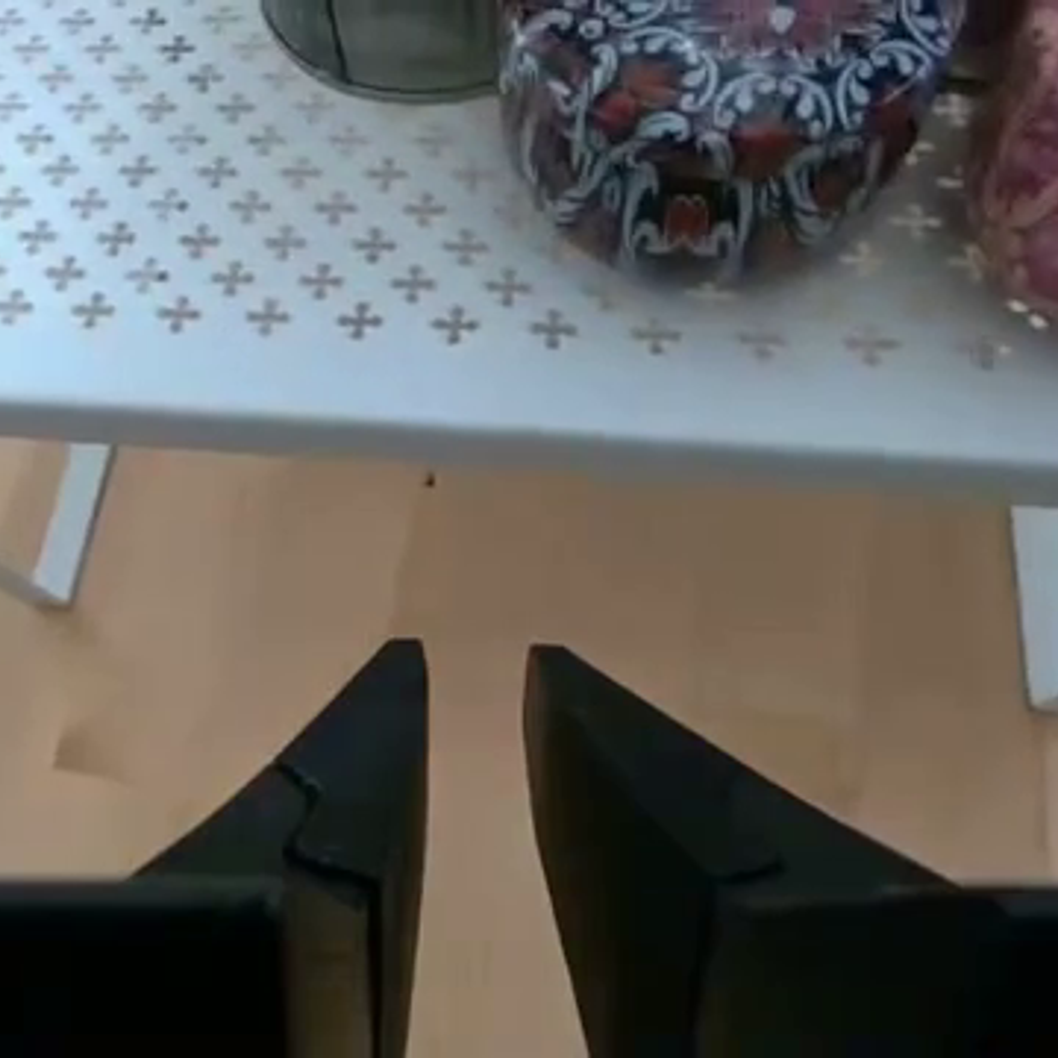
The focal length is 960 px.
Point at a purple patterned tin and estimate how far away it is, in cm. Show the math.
Position in the image: (709, 116)
Edge pixels: (509, 141), (912, 141)
Size in the image = 912 - 509 = 403 px
Actual size ≈ 5.4 cm
Distance from the camera = focal length * actual size / size in the image = 960 * 5.4 / 403 = 12.9 cm
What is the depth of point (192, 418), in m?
0.159
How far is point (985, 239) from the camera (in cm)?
13.8
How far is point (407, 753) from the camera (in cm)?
7.8
